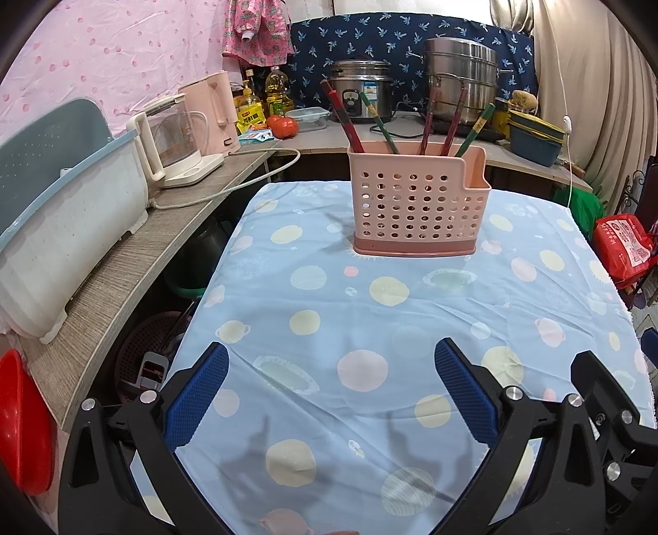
<question>What depth does the camera see pixel [381, 169] at? In metres, please.</question>
<answer>0.271 m</answer>
<question>Does pixel [256, 317] or pixel [307, 373] sit farther from the camera?</question>
<answer>pixel [256, 317]</answer>
<question>What distance separates pixel [177, 343] from the camera? In metres, please.</question>
<answer>0.517 m</answer>
